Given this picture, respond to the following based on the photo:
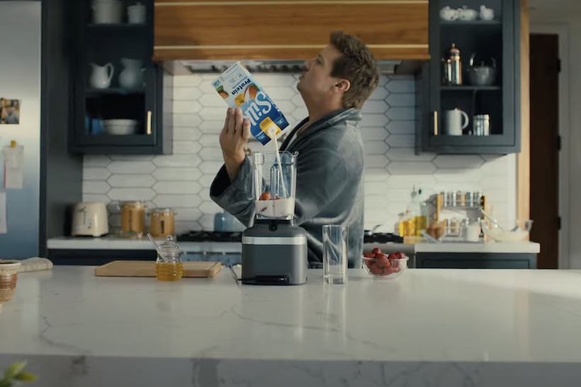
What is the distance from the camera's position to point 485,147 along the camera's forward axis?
3.98 metres

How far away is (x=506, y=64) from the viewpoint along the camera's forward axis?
4.00 metres

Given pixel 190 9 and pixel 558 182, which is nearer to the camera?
pixel 190 9

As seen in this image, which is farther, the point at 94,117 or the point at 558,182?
the point at 558,182

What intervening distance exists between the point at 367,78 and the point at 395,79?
2.11 metres

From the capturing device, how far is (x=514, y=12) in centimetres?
402

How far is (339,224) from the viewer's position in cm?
212

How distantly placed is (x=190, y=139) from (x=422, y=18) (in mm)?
1653

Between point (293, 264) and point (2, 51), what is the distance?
9.28 ft

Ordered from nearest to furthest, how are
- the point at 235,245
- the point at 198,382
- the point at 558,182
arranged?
the point at 198,382
the point at 235,245
the point at 558,182

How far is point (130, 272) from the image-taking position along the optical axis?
1.93m

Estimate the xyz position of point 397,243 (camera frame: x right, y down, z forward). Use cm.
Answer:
(60, 28, 377)

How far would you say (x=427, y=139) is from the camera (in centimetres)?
399

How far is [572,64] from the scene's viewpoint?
539cm

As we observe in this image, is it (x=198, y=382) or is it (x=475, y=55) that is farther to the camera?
(x=475, y=55)

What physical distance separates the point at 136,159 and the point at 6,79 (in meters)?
0.95

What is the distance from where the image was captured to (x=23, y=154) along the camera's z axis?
149 inches

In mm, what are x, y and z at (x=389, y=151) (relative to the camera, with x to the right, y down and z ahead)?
(642, -276, 4359)

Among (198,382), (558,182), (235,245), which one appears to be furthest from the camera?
(558,182)

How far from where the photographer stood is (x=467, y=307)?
1.43 metres

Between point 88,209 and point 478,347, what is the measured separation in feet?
11.0

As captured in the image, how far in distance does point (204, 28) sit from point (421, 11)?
4.17ft

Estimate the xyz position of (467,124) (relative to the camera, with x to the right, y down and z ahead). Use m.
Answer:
(1.10, -0.42, 4.14)
